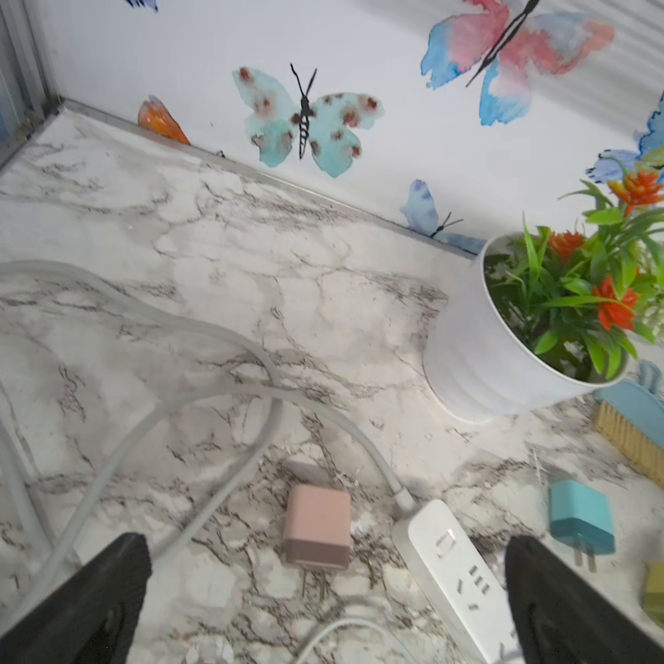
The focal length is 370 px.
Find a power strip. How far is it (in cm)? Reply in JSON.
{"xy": [452, 569], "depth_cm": 25.4}
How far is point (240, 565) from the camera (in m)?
0.242
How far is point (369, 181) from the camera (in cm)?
43.5
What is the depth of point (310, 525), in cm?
23.9
